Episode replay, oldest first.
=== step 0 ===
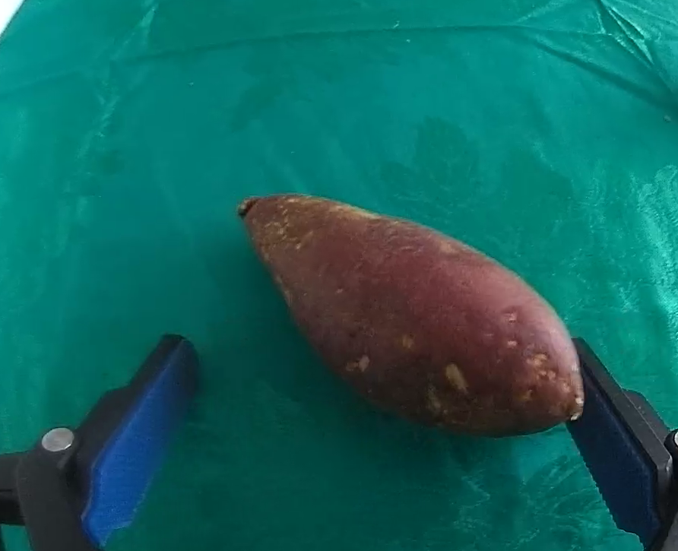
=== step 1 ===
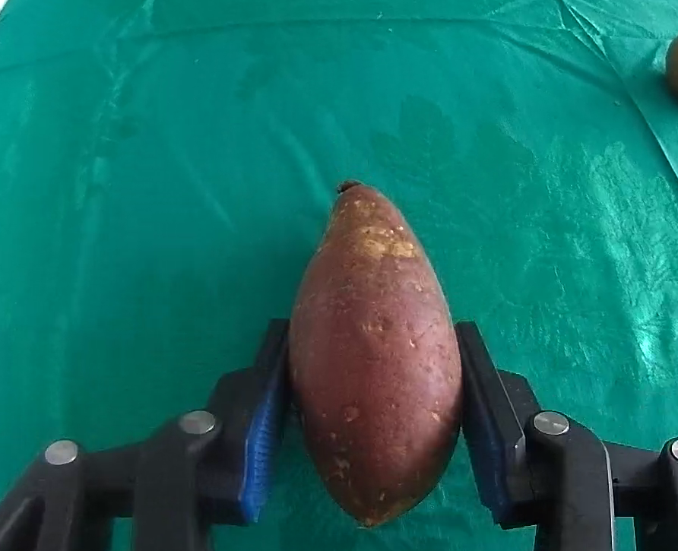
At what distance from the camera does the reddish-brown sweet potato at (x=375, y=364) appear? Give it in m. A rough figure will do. Roughly 0.09 metres from the viewpoint.
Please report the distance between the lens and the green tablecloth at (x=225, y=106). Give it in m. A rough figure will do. Somewhere near 0.17 metres.
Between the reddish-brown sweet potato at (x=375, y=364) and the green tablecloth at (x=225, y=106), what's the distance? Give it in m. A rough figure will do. About 0.13 metres.
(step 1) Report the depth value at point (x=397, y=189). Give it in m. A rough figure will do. Approximately 0.16 metres.
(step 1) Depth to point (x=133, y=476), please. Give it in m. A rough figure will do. Close to 0.08 metres.
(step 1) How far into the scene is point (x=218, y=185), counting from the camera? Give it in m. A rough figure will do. I'd estimate 0.16 metres.
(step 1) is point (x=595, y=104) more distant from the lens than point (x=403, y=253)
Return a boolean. true
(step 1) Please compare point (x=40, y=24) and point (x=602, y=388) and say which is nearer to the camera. It looks like point (x=602, y=388) is nearer.
